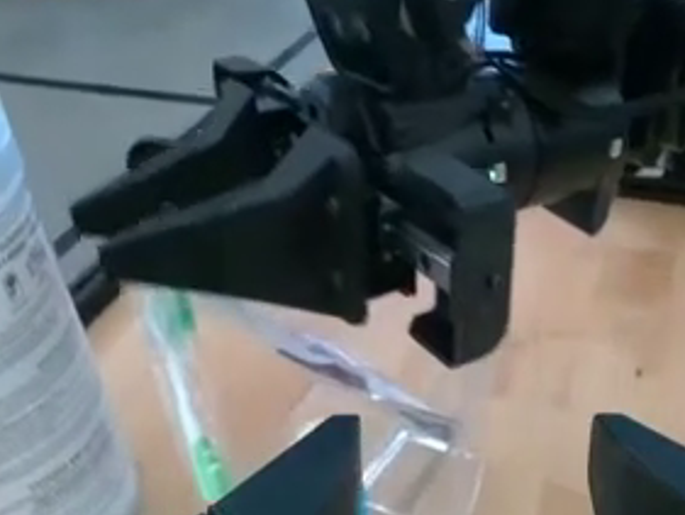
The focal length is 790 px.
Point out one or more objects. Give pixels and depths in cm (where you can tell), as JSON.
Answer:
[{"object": "container", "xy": [393, 455], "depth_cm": 40.0}, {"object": "green toothbrush", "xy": [179, 384]}]

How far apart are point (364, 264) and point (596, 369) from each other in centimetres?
24.8

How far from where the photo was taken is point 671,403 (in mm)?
411

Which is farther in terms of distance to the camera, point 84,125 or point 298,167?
point 84,125

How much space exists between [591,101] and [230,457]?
0.251m

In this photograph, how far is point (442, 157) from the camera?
8.54 inches

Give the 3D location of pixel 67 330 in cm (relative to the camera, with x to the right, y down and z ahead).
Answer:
(-10.6, 2.9, 31.4)

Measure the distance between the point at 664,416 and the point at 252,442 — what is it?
21.9cm

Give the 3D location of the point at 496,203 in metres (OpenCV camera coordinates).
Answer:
(0.040, -0.014, 0.201)

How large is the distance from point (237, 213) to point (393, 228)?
0.046 meters

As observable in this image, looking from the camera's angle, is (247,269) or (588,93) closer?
(247,269)

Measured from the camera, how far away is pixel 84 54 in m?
3.295

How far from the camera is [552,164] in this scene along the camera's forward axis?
11.49 inches

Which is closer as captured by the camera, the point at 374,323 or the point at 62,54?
the point at 374,323

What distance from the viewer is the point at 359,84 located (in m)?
0.272

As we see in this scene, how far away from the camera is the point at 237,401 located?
17.51 inches

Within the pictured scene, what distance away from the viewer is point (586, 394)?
422mm

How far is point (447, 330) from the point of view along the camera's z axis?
22.6 cm
